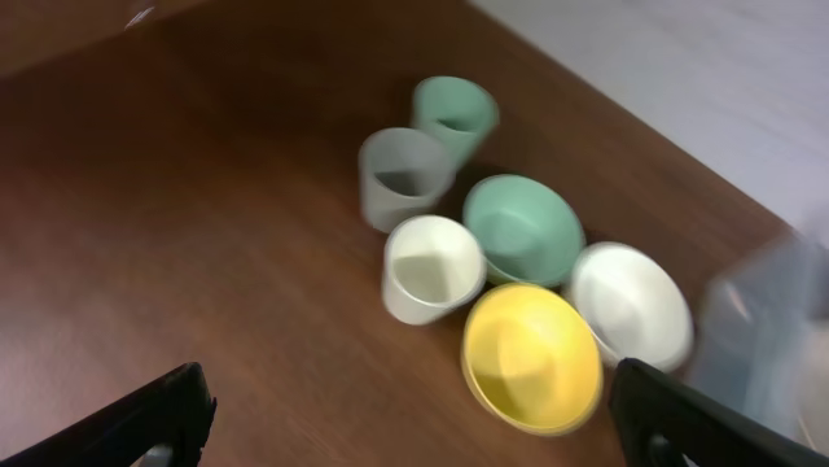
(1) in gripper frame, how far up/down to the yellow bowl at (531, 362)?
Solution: down by 0.205 m
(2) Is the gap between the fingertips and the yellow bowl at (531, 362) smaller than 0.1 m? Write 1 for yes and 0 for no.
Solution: 0
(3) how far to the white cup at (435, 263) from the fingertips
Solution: 0.289 m
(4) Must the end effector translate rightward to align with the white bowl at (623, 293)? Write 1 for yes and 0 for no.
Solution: 1
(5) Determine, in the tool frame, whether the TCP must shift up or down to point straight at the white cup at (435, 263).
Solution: down
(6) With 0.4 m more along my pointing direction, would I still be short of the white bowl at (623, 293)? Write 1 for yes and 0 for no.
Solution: 0
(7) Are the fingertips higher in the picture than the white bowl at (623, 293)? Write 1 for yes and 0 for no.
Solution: 0
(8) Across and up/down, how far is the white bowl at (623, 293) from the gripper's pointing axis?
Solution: right by 0.222 m; down by 0.181 m
